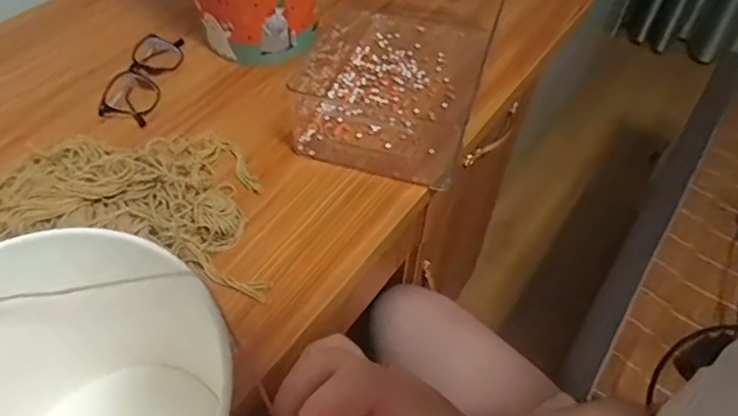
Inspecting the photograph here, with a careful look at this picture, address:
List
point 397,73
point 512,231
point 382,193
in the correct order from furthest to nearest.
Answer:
point 512,231 > point 397,73 > point 382,193

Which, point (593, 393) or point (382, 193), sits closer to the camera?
point (382, 193)

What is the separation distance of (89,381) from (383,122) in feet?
1.09

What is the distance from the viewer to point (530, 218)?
144.1 cm

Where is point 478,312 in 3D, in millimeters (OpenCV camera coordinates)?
(322, 310, 1611)

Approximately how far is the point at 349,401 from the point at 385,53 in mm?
452

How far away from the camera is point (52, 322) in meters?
0.30

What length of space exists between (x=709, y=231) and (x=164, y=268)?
0.88 meters

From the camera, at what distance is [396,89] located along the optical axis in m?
0.55

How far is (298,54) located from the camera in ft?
1.87

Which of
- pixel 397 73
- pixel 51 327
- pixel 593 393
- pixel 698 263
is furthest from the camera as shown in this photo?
pixel 698 263

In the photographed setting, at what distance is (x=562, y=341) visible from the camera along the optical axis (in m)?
1.50

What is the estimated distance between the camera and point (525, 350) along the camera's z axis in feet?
5.14

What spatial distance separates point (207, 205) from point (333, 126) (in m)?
0.15

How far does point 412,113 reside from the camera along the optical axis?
523 mm

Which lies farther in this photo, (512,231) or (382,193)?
(512,231)

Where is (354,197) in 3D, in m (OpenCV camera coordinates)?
(-0.014, -0.009, 0.468)

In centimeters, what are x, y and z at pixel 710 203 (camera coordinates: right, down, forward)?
(55.0, -0.8, 90.4)

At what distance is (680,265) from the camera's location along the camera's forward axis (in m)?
0.82

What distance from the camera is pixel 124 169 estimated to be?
0.39 meters

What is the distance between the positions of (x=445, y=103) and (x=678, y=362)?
494mm

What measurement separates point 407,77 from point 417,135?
0.09 meters

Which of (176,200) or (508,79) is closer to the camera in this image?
(176,200)
